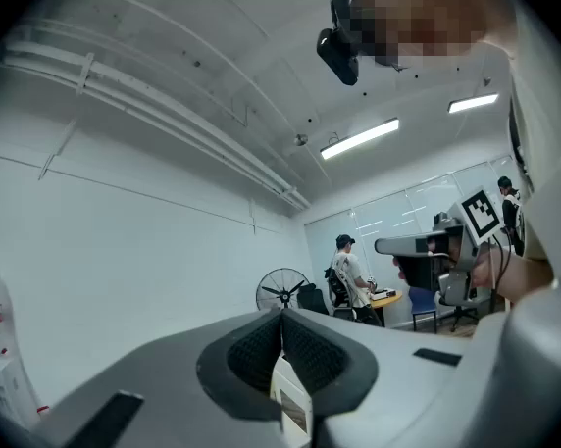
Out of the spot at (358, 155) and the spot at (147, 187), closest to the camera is the spot at (147, 187).
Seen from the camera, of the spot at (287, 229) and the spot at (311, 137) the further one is the spot at (287, 229).
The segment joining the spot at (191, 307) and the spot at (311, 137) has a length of 3.00 metres.
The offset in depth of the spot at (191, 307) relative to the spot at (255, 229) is -1.16 metres.
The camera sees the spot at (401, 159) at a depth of 2.37 metres.
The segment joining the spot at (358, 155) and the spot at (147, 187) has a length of 3.61 metres.
